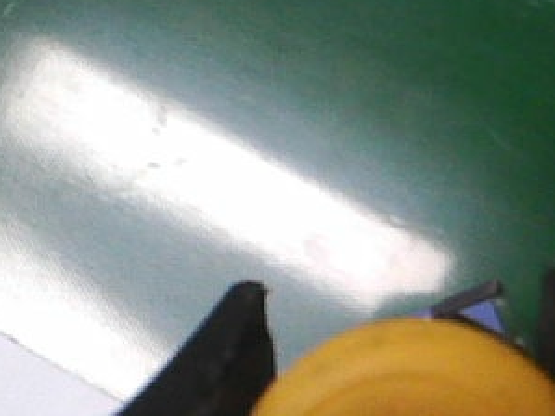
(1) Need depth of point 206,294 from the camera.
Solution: About 0.220 metres.
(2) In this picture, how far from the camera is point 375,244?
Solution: About 0.214 metres.
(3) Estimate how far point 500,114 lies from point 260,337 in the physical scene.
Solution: About 0.124 metres.
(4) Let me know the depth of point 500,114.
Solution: About 0.211 metres.
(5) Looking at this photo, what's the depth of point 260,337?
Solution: About 0.105 metres.
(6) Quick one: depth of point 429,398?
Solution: About 0.089 metres.
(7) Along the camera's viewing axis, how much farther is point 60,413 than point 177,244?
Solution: About 0.074 metres.
